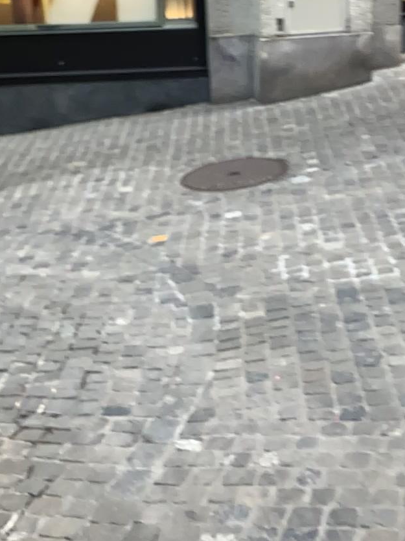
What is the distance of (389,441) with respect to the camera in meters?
3.22

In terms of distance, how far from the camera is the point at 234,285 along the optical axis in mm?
4783

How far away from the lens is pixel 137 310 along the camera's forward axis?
15.2ft

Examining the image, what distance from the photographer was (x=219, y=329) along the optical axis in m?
4.32

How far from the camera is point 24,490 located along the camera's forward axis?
3149 millimetres

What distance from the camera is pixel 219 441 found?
3375 millimetres

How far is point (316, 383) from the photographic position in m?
3.71
